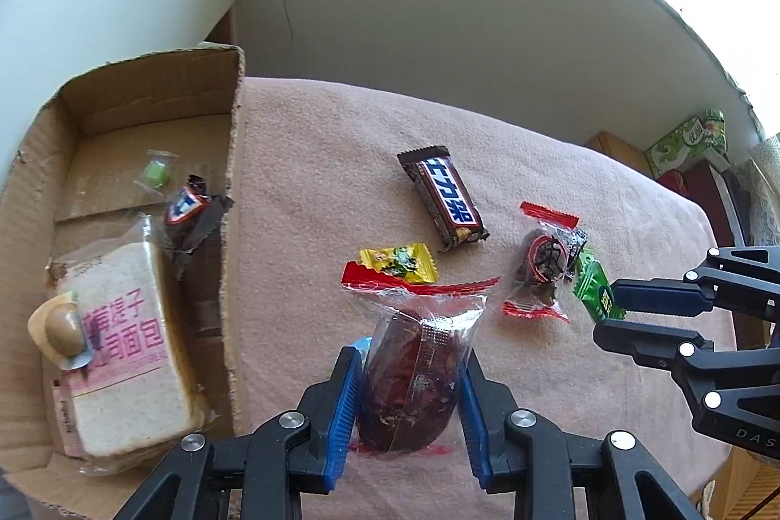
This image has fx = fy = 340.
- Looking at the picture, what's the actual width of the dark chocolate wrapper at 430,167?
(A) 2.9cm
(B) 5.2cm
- (A) 2.9cm
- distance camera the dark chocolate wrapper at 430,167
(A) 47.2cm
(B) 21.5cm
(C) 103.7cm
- (B) 21.5cm
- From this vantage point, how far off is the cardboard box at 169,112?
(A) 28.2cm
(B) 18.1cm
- (B) 18.1cm
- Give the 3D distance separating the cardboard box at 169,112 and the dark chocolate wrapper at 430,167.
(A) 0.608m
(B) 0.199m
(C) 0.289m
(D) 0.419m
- (B) 0.199m
